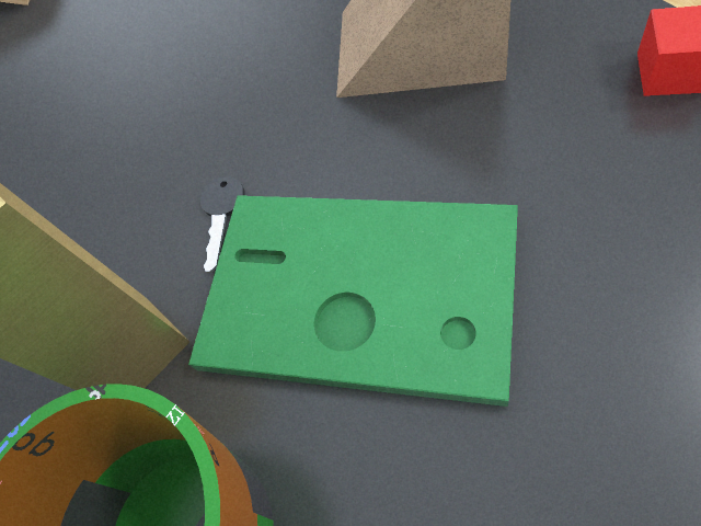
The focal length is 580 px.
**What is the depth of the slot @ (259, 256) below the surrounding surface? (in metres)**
0.005 meters.

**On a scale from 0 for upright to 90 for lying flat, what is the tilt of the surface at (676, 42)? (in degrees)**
90°.

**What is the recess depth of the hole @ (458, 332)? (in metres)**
0.004 meters.

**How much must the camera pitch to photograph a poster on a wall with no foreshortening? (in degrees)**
61°.

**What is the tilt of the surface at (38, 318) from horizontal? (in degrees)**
90°.

